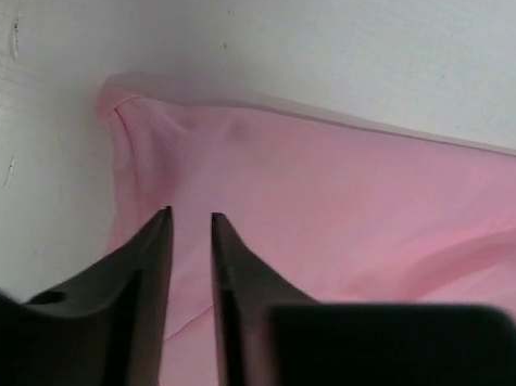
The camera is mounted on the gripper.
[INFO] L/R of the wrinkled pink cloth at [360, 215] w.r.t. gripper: Right
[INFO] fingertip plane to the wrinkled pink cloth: 0.06 m
